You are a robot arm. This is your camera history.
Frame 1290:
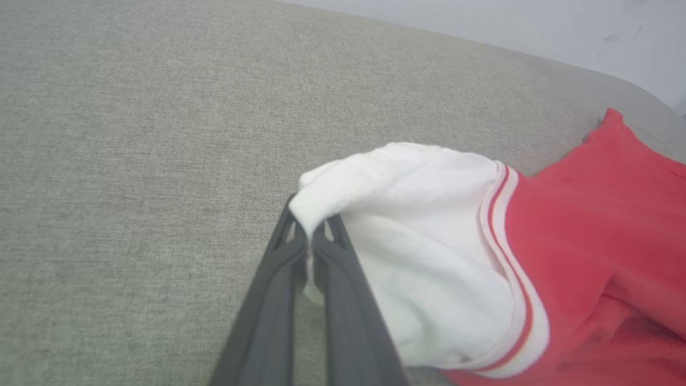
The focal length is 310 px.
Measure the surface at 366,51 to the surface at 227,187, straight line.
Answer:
21 cm.
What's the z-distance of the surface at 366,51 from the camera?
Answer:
30 cm.
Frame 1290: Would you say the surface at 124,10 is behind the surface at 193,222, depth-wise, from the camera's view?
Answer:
Yes.
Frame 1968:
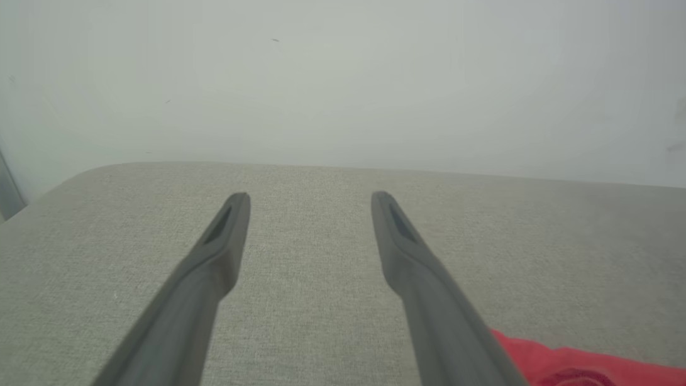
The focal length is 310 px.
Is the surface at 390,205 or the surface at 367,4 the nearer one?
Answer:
The surface at 390,205.
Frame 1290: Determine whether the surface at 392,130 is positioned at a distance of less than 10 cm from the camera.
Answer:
No.
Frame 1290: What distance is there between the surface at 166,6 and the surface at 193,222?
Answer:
25 cm.
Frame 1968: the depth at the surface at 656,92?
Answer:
60 cm.
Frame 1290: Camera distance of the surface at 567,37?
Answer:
65 cm.
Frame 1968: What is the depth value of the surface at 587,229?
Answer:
36 cm.
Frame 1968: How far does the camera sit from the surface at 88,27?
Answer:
48 cm.
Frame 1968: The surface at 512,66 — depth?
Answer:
56 cm.
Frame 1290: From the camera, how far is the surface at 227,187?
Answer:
17 cm.
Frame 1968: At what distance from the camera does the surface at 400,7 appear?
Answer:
50 cm.
